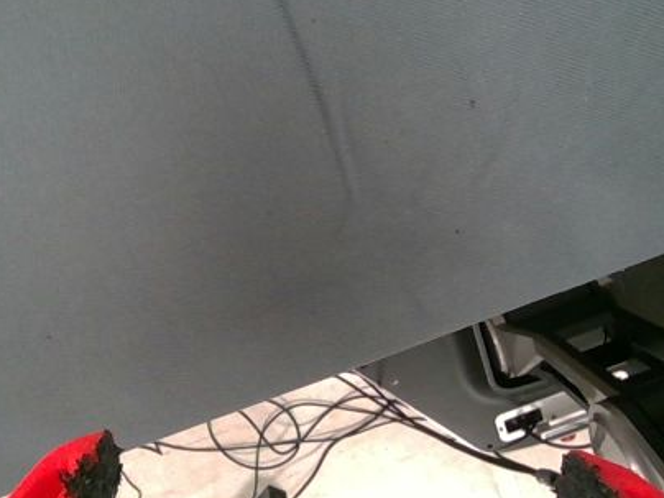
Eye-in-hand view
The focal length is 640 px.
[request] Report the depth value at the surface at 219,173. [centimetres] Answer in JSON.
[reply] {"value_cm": 21.6}
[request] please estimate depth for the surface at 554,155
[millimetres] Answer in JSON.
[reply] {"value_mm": 235}
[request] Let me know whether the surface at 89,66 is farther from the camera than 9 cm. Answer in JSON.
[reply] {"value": true}
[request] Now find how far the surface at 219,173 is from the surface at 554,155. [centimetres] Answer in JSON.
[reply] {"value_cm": 11.8}
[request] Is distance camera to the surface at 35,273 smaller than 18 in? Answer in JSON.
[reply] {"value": true}
